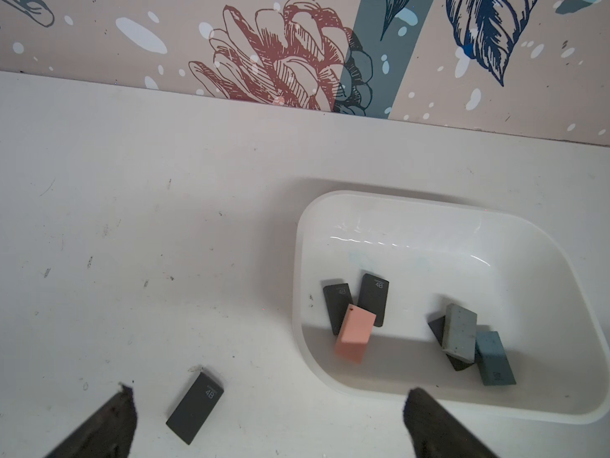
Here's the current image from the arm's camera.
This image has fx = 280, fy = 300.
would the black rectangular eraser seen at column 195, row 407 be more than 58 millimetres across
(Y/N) N.
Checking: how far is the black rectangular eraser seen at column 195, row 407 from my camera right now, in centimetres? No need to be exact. 23 centimetres.
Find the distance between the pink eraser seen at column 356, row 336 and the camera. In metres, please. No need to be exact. 0.25 metres.
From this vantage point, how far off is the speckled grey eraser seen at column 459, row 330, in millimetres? 258 millimetres.
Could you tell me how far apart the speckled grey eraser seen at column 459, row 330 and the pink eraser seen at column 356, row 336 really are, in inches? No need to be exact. 4 inches.
